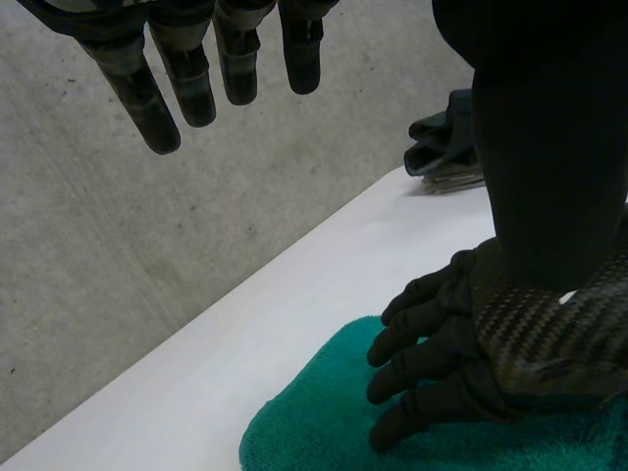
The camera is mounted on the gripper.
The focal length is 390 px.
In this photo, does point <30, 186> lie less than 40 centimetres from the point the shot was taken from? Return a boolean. false
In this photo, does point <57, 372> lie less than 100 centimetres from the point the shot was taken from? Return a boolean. true
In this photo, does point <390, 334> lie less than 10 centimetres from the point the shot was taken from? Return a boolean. false
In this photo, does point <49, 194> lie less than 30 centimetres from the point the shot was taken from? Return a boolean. false
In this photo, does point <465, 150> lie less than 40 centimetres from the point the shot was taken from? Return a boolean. false
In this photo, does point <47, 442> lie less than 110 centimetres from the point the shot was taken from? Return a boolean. true
